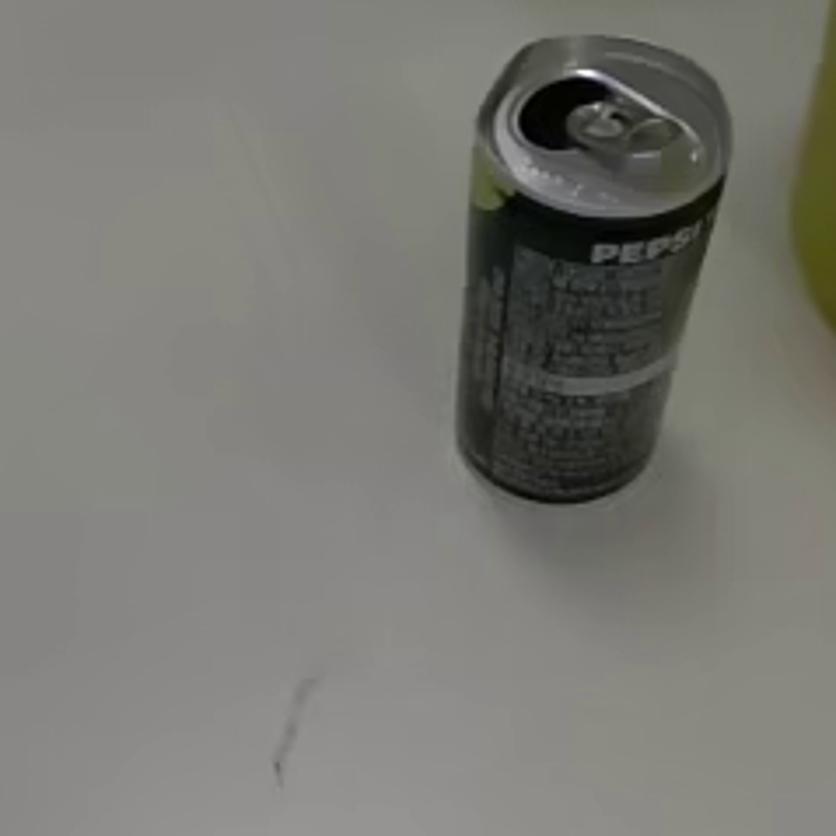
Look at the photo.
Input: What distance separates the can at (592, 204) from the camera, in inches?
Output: 10.3
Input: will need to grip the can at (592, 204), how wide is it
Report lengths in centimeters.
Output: 4.6
